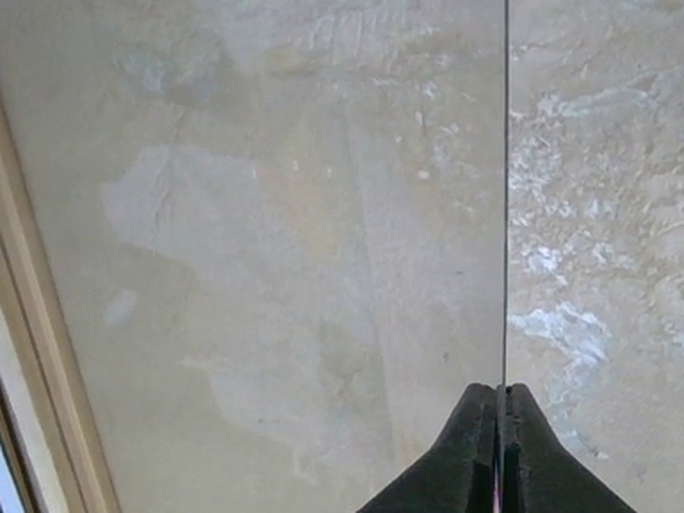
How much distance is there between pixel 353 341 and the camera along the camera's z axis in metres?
0.265

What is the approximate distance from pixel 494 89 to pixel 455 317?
72mm

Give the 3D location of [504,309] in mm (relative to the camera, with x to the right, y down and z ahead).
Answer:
(49, 16, 228)

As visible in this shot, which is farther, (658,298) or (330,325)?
(330,325)

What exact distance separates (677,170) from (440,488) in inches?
5.12

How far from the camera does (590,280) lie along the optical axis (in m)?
0.209

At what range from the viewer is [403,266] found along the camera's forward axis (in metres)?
0.242

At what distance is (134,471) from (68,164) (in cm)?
14.2

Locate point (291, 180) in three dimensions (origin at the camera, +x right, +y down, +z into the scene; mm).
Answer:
(-15, -23, 254)

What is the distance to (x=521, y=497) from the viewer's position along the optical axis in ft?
0.275

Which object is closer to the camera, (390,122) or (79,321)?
(390,122)

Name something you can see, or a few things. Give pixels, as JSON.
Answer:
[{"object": "glass pane", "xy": [506, 146]}]

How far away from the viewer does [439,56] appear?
21.0cm

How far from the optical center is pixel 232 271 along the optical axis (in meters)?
0.283

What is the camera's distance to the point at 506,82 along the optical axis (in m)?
0.202

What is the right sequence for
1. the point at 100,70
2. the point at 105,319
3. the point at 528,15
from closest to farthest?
the point at 528,15
the point at 100,70
the point at 105,319

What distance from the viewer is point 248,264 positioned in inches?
10.94
